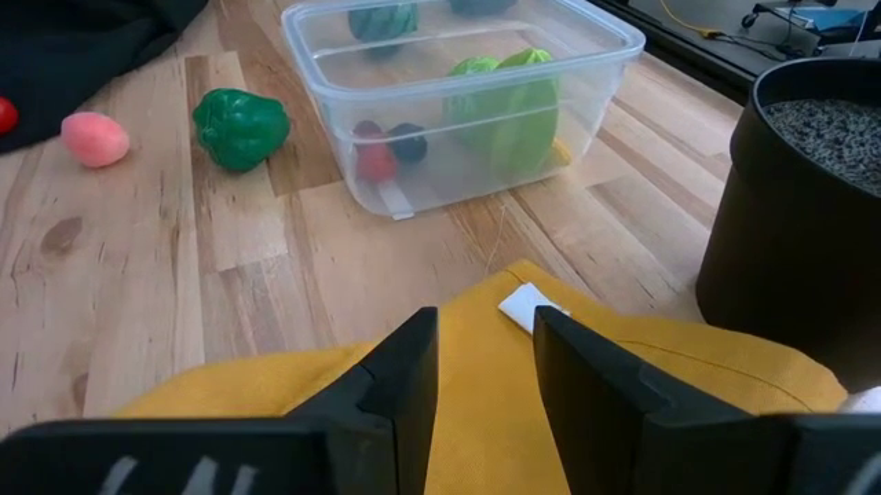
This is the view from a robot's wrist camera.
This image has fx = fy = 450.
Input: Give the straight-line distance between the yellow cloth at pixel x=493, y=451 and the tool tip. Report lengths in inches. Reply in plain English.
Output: From the end effector fingertips to the yellow cloth at pixel x=493, y=451 it is 3.0 inches.
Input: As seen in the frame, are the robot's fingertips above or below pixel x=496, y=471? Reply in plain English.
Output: The robot's fingertips appear above pixel x=496, y=471 in the frame.
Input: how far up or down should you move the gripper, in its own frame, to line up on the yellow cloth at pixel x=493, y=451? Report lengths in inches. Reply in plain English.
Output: The up/down offset of the yellow cloth at pixel x=493, y=451 from the tool axis, in the gripper's frame, is 2.7 inches down.
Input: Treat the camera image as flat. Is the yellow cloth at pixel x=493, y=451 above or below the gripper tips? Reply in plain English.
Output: The yellow cloth at pixel x=493, y=451 appears below the gripper tips in the camera image.
